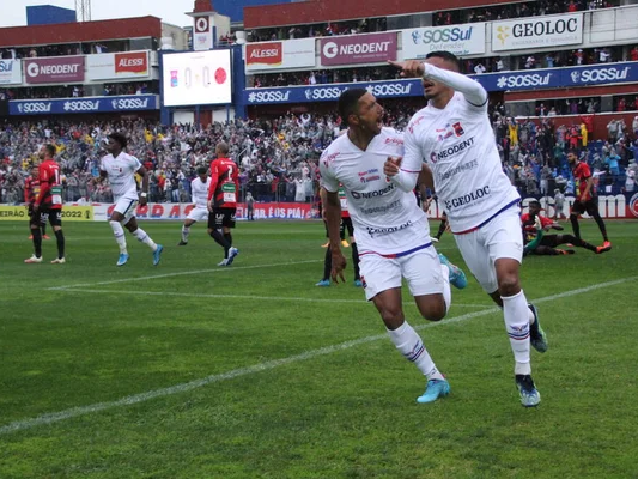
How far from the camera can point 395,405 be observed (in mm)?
5762

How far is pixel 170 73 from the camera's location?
5839 centimetres

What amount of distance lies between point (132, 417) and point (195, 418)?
412mm

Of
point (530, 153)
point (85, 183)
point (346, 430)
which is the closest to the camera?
point (346, 430)

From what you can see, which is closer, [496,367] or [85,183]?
[496,367]

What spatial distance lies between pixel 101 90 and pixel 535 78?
32.5 metres

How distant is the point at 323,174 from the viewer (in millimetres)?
6583

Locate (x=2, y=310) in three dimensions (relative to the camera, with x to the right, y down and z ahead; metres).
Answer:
(-3.84, 0.87, 10.70)

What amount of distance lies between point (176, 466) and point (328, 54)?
2103 inches

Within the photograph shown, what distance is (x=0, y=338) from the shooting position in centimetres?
869

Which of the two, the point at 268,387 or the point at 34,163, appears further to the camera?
the point at 34,163

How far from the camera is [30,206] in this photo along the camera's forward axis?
20476 millimetres

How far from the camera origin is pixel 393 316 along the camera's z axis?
6.04 m

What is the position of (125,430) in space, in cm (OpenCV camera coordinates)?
(-115, 113, 524)

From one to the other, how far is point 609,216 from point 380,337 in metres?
28.5

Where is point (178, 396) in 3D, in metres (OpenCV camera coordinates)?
(-0.97, 1.09, 6.09)

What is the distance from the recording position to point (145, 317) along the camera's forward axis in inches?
393

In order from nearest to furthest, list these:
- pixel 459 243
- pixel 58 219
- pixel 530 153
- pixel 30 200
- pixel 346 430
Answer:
1. pixel 346 430
2. pixel 459 243
3. pixel 58 219
4. pixel 30 200
5. pixel 530 153

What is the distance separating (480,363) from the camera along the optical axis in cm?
701

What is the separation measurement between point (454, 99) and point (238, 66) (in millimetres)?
53776

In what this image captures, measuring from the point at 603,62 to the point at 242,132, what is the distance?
67.7 ft

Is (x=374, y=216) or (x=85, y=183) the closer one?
(x=374, y=216)

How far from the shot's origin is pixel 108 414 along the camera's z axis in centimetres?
563
